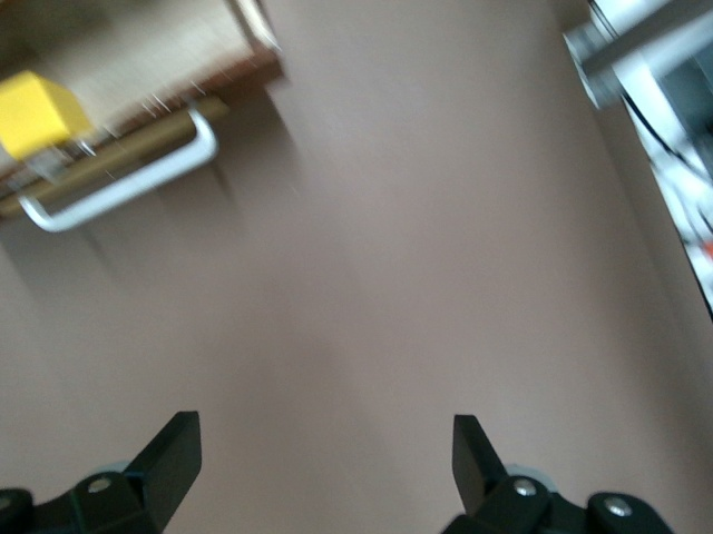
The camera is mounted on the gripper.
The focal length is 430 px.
**Question:** What's the depth of the point at (x=318, y=516) in this frame (millimetres)? Number only.
**Answer:** 560

**Question:** Along the viewing direction, how far away is the point at (x=321, y=159) (millimetres)? Number only.
**Answer:** 516

**Question:** Along the viewing direction, how far away is the point at (x=504, y=132) (millimetres)? Number only.
**Answer:** 525

**Question:** Who is nearer to the camera, the point at (x=60, y=148) or the point at (x=397, y=465)?
**Answer:** point at (x=60, y=148)

**Question:** What depth would a depth sensor at the camera report for the point at (x=474, y=90) (millimetres)? Number only.
**Answer:** 518

**Question:** Please report the distance between the lens and the point at (x=272, y=279). Measure in millimetres. Number only.
**Answer:** 527

**Question:** Work out how far the point at (x=321, y=159) is from the point at (x=504, y=132). Measure in millimetres. Number only.
**Answer:** 225

